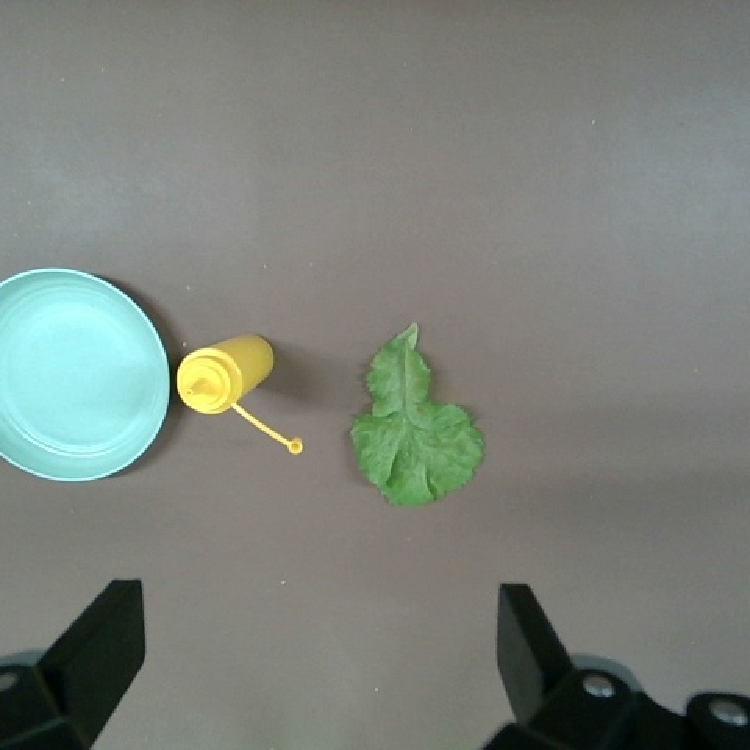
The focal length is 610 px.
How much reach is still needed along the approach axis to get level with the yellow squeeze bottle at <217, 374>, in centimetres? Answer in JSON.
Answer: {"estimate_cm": 26.0}
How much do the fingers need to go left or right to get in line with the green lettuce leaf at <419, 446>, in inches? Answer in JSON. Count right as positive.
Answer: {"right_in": 2.5}
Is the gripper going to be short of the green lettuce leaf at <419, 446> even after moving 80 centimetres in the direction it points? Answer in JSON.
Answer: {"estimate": false}
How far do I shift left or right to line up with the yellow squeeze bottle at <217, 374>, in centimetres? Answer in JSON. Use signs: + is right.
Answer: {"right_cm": -8.9}
